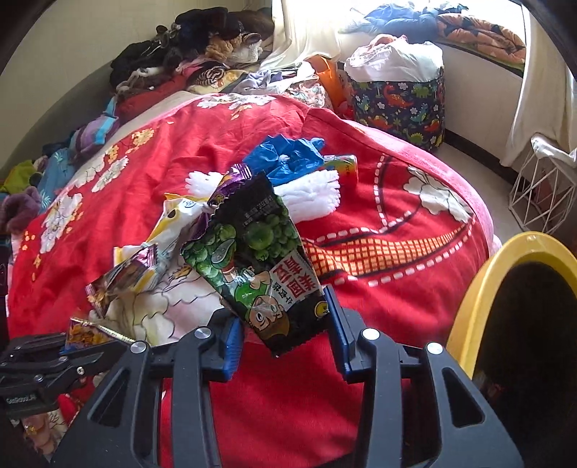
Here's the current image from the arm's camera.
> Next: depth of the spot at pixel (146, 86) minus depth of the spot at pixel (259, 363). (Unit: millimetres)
884 millimeters.
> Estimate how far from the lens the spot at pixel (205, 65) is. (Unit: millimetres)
1131 millimeters.
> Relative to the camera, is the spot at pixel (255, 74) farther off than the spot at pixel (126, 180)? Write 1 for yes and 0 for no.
1
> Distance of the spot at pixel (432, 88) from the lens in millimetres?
645 millimeters.
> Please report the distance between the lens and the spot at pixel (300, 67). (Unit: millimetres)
1067 millimeters.
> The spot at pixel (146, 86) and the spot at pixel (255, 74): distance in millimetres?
753 millimeters.
